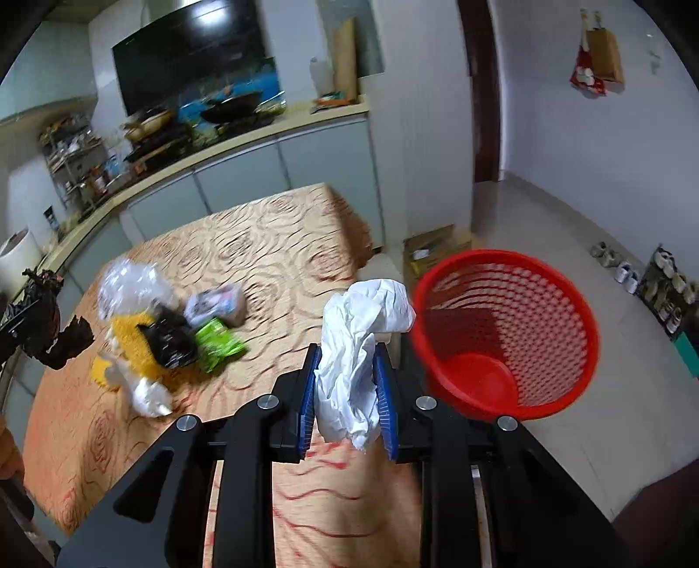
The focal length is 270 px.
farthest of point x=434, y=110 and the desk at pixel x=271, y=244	point x=434, y=110
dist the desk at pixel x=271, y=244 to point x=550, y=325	0.39 meters
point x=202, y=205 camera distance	0.98 meters
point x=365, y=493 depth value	0.14 meters
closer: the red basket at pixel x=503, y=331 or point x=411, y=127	the red basket at pixel x=503, y=331
